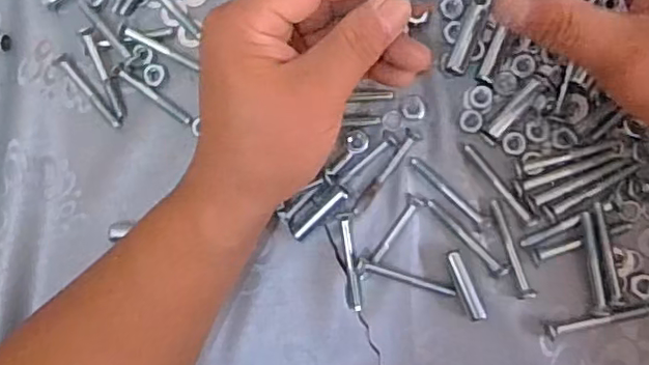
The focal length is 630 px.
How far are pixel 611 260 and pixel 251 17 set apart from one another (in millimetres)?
223

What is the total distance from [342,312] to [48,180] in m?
0.194

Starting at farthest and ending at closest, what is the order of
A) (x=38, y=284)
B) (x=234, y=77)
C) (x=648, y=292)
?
(x=38, y=284) > (x=648, y=292) > (x=234, y=77)

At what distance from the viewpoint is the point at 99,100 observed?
37.5cm

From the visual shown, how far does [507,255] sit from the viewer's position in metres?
0.342

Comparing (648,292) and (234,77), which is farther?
(648,292)

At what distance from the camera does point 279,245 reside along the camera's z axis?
1.182 feet

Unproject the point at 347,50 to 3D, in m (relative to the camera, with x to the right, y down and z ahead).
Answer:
(0.010, -0.057, 0.271)

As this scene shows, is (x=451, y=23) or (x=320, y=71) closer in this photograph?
(x=320, y=71)

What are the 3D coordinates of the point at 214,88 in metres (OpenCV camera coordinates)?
(-0.048, -0.041, 0.274)

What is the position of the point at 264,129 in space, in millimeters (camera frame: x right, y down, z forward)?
(-25, -22, 262)

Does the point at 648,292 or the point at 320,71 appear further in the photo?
the point at 648,292

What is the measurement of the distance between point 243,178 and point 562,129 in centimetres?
17.8

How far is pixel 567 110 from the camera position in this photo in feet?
1.112

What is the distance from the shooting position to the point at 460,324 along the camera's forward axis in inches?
13.66

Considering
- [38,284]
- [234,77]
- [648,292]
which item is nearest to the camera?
[234,77]

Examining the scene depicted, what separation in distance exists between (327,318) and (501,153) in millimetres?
134

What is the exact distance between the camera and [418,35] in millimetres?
357

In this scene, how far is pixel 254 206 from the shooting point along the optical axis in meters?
0.286

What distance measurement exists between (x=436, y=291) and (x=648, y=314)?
0.358 feet

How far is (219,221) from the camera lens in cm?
28.5

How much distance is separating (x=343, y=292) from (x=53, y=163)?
0.628 ft

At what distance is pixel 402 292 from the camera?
0.350m
